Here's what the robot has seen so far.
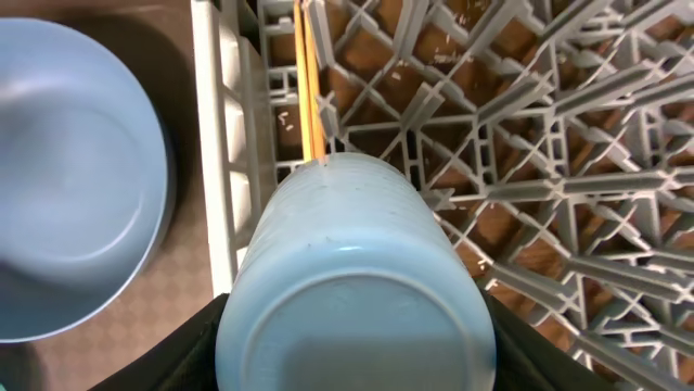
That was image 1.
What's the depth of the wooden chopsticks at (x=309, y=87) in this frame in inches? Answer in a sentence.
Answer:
The wooden chopsticks at (x=309, y=87) are at a depth of 9.4 in.
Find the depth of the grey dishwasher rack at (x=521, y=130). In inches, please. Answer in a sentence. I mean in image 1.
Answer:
The grey dishwasher rack at (x=521, y=130) appears at a camera distance of 9.9 in.
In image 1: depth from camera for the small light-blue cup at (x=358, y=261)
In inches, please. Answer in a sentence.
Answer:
The distance between the lens and the small light-blue cup at (x=358, y=261) is 2.6 in.
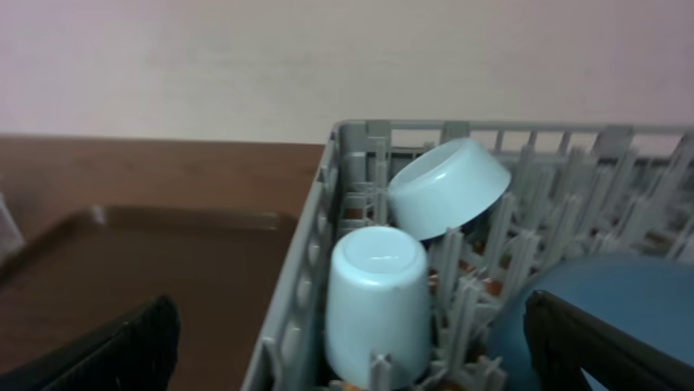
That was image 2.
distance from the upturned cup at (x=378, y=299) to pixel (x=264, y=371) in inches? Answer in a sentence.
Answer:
Going straight from the upturned cup at (x=378, y=299) to pixel (x=264, y=371) covers 2.7 in.
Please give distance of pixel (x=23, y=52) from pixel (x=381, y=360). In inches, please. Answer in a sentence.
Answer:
The straight-line distance between pixel (x=23, y=52) and pixel (x=381, y=360) is 32.0 in.
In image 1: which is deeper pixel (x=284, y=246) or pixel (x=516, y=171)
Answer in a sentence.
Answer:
Depth comparison of pixel (x=284, y=246) and pixel (x=516, y=171): the farther is pixel (x=516, y=171).
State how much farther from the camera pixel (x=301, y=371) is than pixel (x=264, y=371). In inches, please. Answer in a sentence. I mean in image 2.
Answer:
Taking pixel (x=264, y=371) as the reference, pixel (x=301, y=371) is farther away by 1.6 in.
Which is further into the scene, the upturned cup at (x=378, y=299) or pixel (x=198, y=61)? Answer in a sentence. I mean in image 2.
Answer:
Given the upturned cup at (x=378, y=299) and pixel (x=198, y=61), the farther one from the lens is pixel (x=198, y=61).
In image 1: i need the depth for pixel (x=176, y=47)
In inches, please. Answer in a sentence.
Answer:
The distance from the camera to pixel (x=176, y=47) is 10.4 in.
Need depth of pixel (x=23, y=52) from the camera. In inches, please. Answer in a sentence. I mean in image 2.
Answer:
The depth at pixel (x=23, y=52) is 24.5 in.
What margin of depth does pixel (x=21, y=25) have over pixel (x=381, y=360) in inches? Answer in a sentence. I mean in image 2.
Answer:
With pixel (x=381, y=360) set to zero depth, pixel (x=21, y=25) sits at 17.0 in.
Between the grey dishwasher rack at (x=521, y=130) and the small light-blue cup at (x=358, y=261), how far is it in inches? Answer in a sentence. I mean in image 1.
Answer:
The direct distance between the small light-blue cup at (x=358, y=261) and the grey dishwasher rack at (x=521, y=130) works out to 9.1 in.
